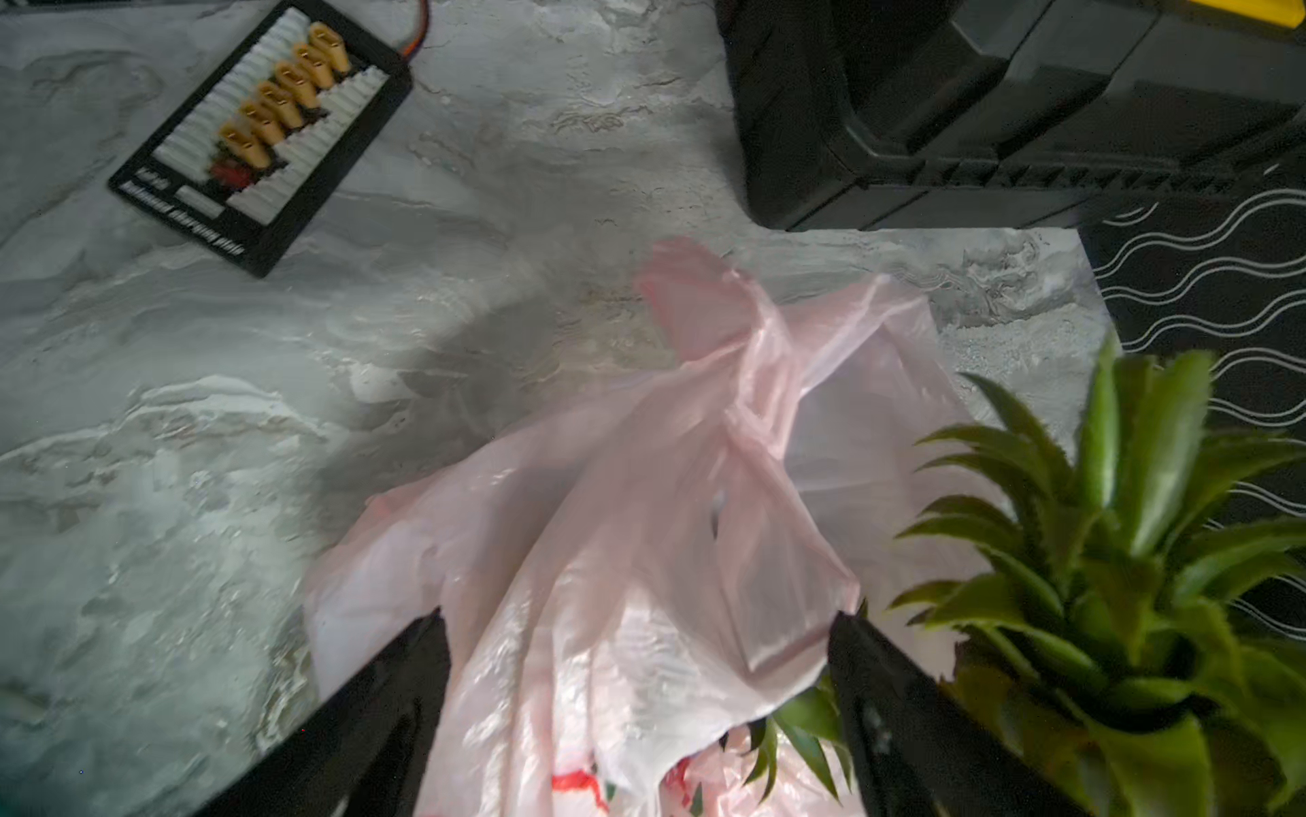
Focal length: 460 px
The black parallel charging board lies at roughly 232 mm from the camera.
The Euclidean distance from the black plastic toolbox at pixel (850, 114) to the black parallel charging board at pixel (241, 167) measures 313 mm.
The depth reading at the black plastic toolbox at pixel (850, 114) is 236 mm.
